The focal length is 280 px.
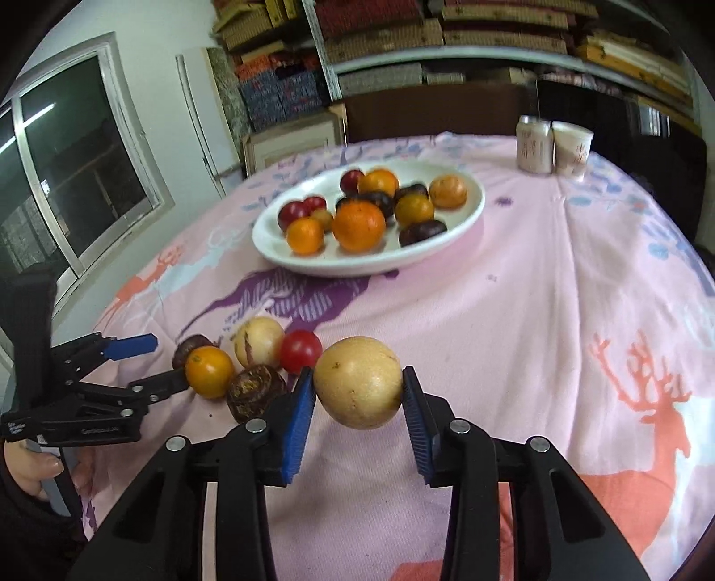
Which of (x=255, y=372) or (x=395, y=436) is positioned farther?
(x=255, y=372)

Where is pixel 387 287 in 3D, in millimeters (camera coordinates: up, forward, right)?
(14, 221, 22)

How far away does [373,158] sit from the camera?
0.506 metres

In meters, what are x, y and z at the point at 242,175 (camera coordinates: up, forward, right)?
(0.782, 1.426, -0.708)

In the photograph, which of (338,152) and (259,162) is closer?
(338,152)

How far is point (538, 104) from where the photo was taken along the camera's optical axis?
65.6cm

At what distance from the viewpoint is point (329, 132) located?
3.620 feet

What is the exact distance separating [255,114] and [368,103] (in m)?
0.754

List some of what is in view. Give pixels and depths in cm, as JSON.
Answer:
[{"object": "tablecloth", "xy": [559, 276], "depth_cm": 18.3}]

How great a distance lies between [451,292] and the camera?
0.201 m

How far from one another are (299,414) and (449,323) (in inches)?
5.04

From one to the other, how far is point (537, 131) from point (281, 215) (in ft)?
1.277

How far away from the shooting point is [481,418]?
0.129 metres

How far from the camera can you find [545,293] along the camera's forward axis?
0.577ft

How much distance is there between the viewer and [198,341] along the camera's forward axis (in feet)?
0.653

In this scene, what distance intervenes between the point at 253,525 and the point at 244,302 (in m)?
0.233

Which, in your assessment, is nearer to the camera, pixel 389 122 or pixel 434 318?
pixel 434 318

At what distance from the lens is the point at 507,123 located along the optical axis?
2.694ft
